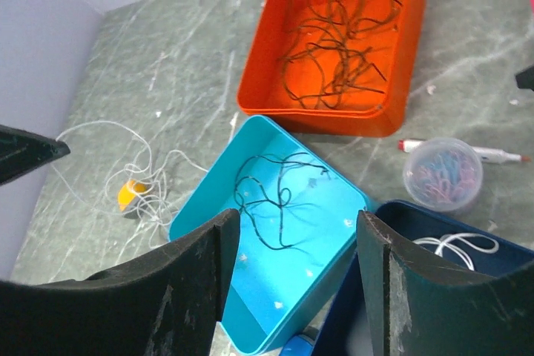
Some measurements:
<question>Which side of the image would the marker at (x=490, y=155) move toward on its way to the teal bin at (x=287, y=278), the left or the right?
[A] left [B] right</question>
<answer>[A]</answer>
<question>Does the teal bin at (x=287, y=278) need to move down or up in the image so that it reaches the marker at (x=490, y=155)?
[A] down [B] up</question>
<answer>[B]</answer>
